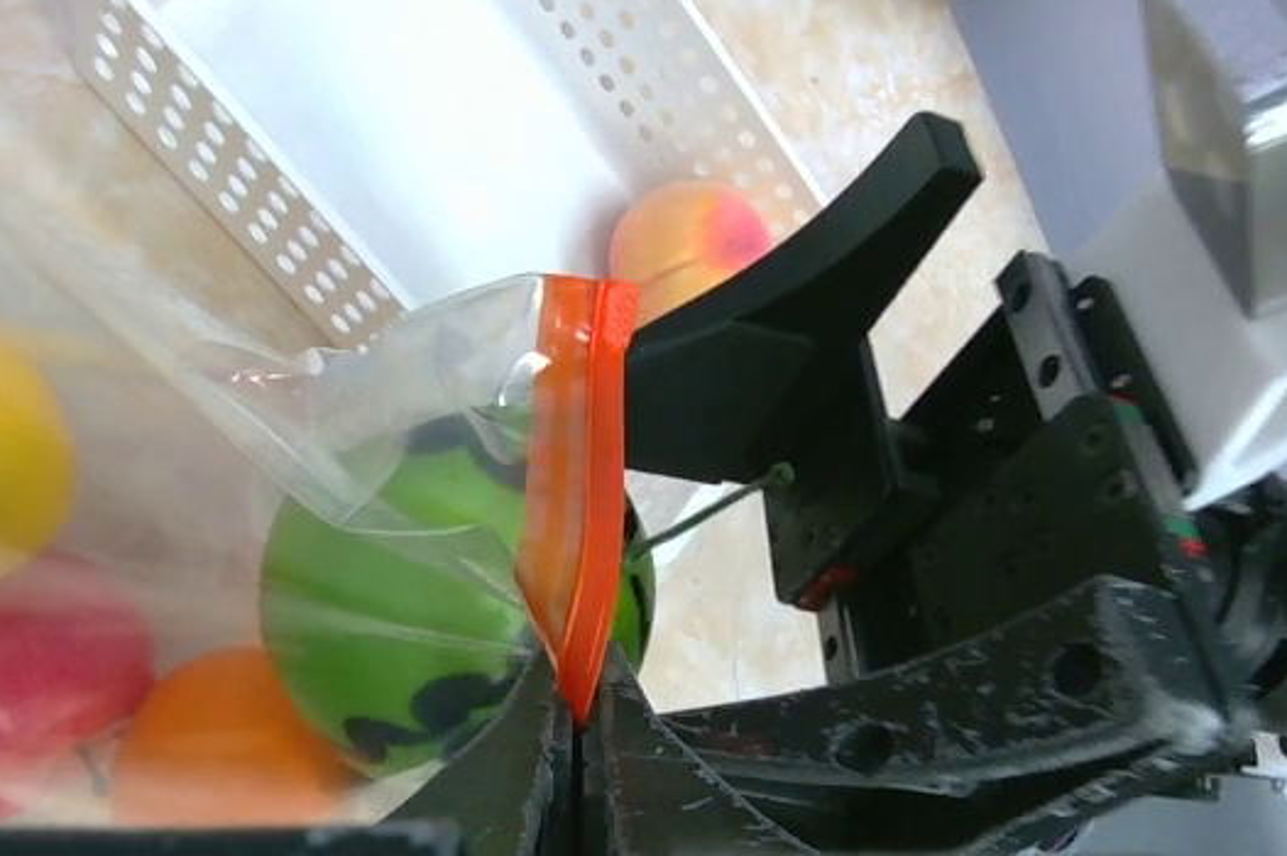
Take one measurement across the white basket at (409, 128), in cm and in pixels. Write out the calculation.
Physical span ≈ 26.8 cm
Edge pixels: (157, 151), (791, 151)
Span in the image = 791 − 157 = 634 px
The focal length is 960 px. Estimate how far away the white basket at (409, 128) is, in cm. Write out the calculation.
Distance from the camera = focal length × physical span ÷ span in the image = 960 × 26.8 ÷ 634 = 40.6 cm
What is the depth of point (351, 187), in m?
0.407
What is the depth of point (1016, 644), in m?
0.133
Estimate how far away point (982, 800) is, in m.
0.146
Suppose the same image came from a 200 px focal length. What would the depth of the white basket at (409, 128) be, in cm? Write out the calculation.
Distance from the camera = focal length × physical span ÷ span in the image = 200 × 26.8 ÷ 634 = 8.5 cm
